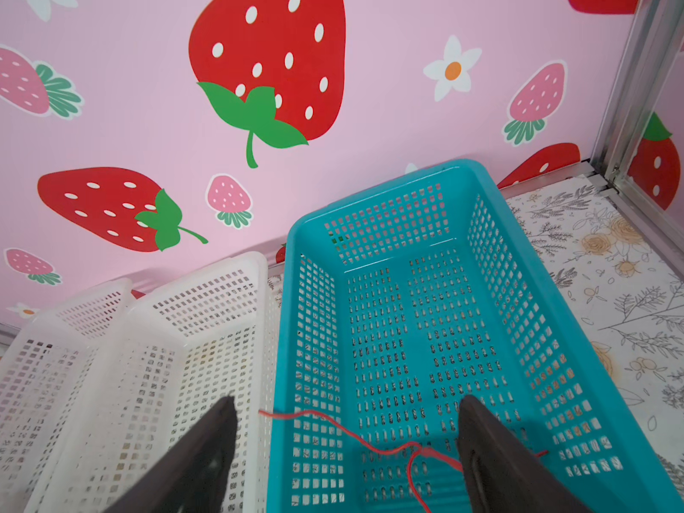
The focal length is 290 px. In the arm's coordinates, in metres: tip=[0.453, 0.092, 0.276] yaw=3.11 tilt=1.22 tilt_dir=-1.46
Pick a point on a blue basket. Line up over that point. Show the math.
Blue basket: pixel (425, 314)
Where the gripper would land: (441, 481)
Gap right in the image ~ 0.016 m, ignoring height (the point only appears left of the landing spot because of the viewpoint)
Gap up in the image ~ 0.162 m
Image right, in the arm's axes = (cos(yaw), sin(yaw)) = (cos(3.11), sin(3.11)) = (-1.000, 0.032)
Image up, in the arm's axes = (-sin(yaw), cos(yaw)) = (-0.032, -1.000)
Move = gap right * image right + gap up * image up = 0.016 * (-1.000, 0.032) + 0.162 * (-0.032, -1.000) = (-0.021, -0.161) m
Goal = tip + move = (0.453, 0.092) + (-0.021, -0.161) = (0.432, -0.069) m
Distance to move = sqrt((-0.021)**2 + (-0.161)**2) = 0.162 m
Lined up before the move (within 0.02 m)? 0.162 >= 0.02, so no
